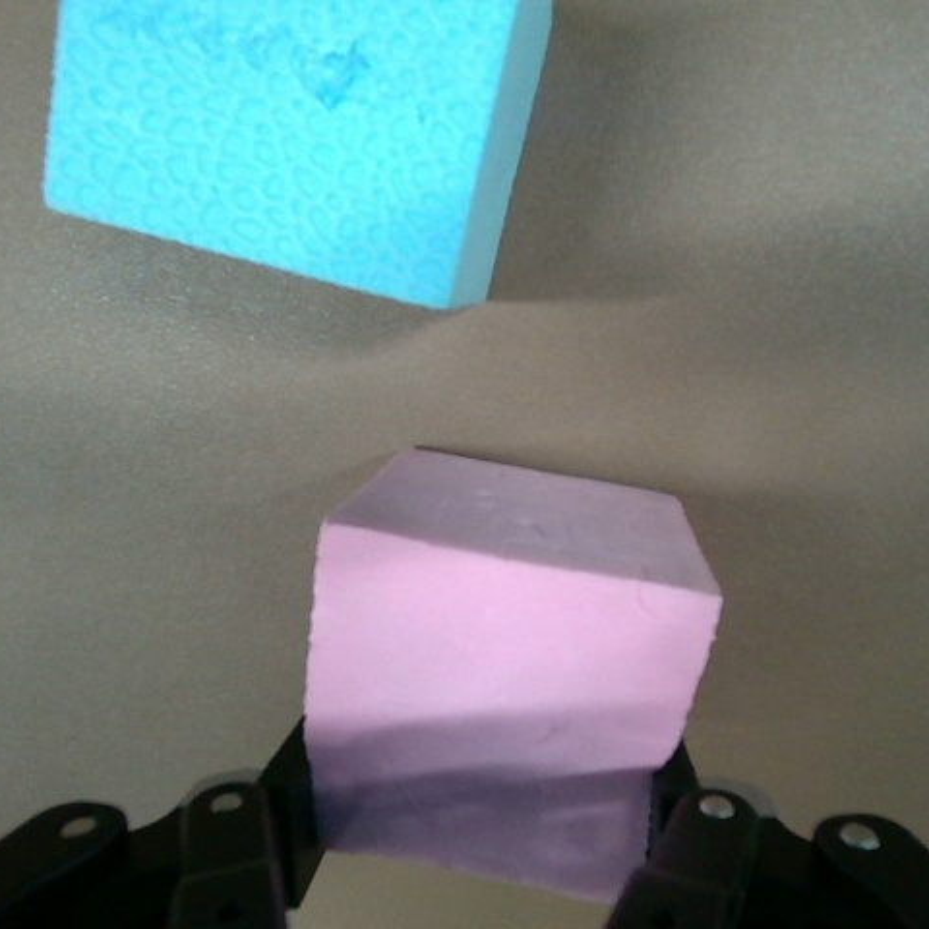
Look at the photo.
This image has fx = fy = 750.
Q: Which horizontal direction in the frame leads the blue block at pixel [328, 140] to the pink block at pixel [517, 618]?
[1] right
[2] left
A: [1] right
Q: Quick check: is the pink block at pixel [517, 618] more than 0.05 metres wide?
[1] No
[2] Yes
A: [2] Yes
